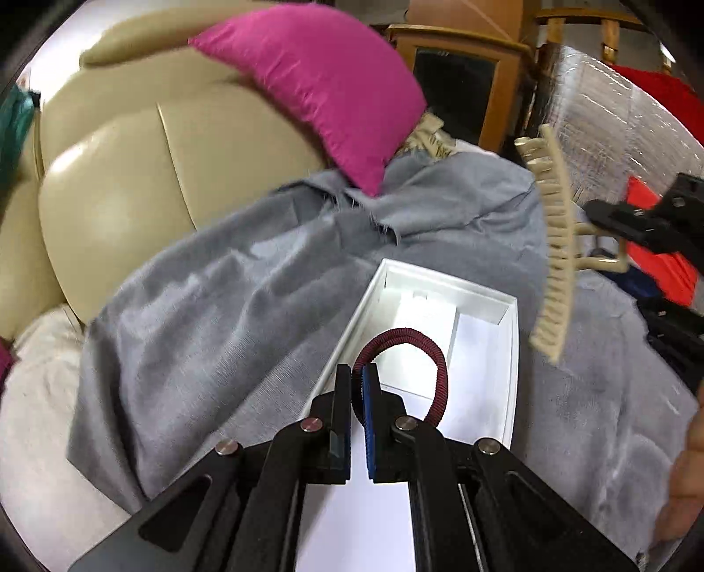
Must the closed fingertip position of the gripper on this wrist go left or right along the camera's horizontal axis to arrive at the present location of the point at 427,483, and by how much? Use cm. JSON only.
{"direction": "right", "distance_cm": 1.7}

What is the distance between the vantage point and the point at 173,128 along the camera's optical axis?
248 mm

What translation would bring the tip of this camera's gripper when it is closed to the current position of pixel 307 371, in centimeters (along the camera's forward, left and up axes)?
(8.7, 3.6, -2.3)

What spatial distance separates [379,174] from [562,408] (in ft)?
1.251

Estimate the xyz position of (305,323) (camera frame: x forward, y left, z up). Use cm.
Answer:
(24.6, 4.3, -2.0)

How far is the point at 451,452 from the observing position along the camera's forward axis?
6.4 centimetres

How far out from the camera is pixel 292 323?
24.3 centimetres

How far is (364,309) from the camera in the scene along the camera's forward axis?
22.5 centimetres

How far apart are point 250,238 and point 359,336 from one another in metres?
0.203

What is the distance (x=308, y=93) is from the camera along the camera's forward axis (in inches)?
10.82

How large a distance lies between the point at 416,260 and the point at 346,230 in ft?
0.320

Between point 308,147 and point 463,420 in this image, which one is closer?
point 463,420

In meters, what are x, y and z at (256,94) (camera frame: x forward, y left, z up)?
(0.310, 0.149, 0.323)

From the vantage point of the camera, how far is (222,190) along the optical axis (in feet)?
0.999

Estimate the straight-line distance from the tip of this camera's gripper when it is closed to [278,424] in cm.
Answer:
10.0

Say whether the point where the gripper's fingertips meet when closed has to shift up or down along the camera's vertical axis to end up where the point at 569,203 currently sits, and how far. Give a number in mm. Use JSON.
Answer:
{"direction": "up", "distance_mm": 82}

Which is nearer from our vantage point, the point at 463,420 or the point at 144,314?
the point at 463,420

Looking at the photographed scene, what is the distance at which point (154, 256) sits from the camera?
259mm

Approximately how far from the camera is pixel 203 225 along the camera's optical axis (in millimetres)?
298

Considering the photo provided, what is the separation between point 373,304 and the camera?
0.795 ft

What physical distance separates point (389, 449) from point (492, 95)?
2.840 ft

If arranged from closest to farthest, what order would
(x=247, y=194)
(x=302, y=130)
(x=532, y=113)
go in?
(x=247, y=194), (x=302, y=130), (x=532, y=113)

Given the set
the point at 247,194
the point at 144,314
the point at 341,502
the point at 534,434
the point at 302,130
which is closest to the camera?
the point at 341,502

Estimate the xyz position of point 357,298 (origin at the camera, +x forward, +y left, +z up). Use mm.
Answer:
(282, -6, 3)

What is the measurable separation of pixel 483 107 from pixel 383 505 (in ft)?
2.951

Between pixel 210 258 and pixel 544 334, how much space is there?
1.102 feet

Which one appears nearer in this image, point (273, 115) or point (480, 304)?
point (480, 304)
